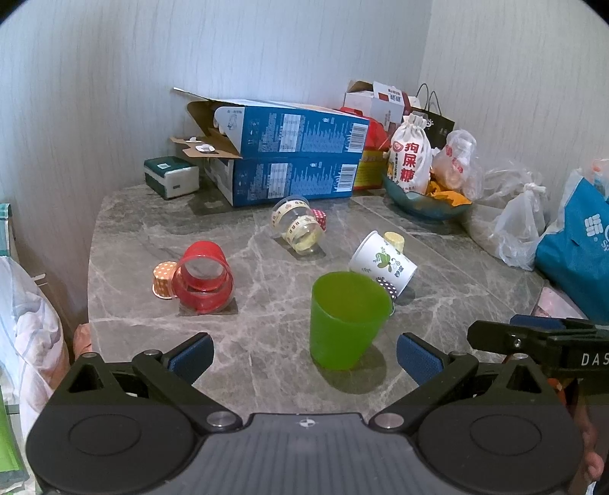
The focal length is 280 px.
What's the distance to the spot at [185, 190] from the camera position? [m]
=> 0.577 m.
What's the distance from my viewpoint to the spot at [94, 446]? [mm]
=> 40 mm.
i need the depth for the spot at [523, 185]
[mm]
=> 592 mm.
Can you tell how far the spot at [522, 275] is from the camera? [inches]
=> 20.5 in.
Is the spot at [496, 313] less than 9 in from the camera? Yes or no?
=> No.
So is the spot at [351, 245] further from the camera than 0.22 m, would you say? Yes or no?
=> Yes.
